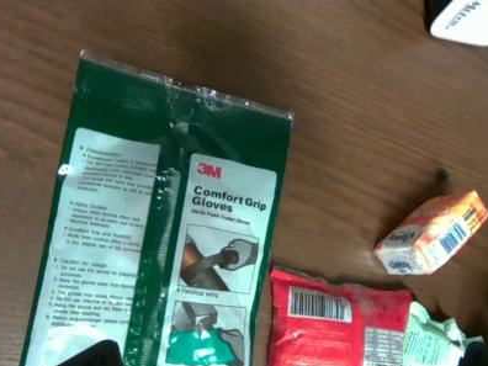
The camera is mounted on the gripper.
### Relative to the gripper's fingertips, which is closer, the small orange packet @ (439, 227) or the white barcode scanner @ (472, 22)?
small orange packet

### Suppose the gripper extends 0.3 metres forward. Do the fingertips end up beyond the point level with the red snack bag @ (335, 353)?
yep

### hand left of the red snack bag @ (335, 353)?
yep

